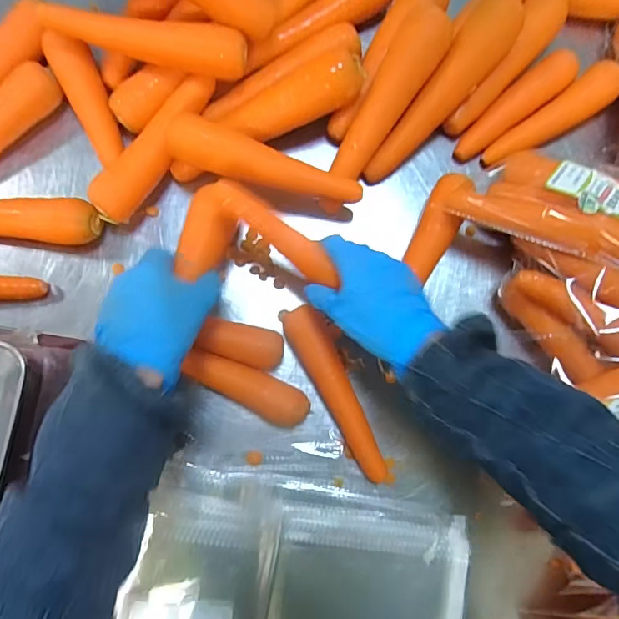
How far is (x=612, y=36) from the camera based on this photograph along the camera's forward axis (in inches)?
20.71

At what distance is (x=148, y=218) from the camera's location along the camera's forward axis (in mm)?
499

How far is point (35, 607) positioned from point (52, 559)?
0.024 meters

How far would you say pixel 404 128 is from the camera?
483 millimetres

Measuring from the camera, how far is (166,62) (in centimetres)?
46.1

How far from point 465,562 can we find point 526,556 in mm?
134

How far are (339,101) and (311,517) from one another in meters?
0.405

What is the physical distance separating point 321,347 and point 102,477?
0.737ft

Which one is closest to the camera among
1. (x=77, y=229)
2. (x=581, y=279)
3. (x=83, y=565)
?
(x=83, y=565)

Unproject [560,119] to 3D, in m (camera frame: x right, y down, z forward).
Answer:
(0.266, -0.200, 0.502)

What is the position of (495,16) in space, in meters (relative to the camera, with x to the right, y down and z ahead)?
(0.175, -0.275, 0.454)

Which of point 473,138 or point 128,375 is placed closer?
point 128,375

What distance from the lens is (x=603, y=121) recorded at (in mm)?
526

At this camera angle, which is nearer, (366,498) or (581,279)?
(581,279)

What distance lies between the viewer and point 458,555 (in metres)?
0.449

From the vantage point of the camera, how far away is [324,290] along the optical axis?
0.398 metres

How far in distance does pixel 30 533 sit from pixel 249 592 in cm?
22.2

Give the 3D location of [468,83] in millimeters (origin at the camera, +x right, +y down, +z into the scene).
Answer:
(156, -222, 471)

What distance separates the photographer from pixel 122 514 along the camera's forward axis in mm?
302

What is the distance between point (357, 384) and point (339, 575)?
0.189 meters

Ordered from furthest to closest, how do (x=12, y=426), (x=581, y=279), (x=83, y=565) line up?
(x=581, y=279), (x=12, y=426), (x=83, y=565)

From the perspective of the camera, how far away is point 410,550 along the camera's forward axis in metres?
0.449
